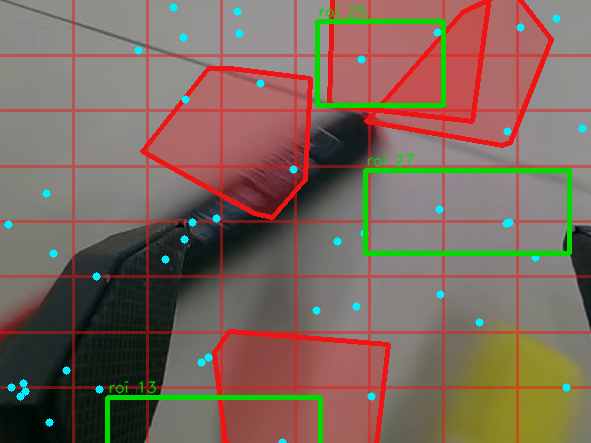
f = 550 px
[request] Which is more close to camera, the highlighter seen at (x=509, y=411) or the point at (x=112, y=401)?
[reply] The point at (x=112, y=401), it seems.
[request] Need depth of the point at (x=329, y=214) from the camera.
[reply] Roughly 6.5 in.
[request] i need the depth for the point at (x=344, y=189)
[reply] Depth: 6.7 in.
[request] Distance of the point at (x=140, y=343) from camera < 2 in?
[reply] nope
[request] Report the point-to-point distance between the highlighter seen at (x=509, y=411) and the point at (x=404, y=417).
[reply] About 1.0 in apart.
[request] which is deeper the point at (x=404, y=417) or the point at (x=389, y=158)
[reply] The more distant is the point at (x=389, y=158).
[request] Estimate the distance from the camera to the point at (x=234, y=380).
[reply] That's 5.1 in.
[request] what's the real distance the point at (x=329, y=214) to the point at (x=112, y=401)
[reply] Looks like 4.1 in.
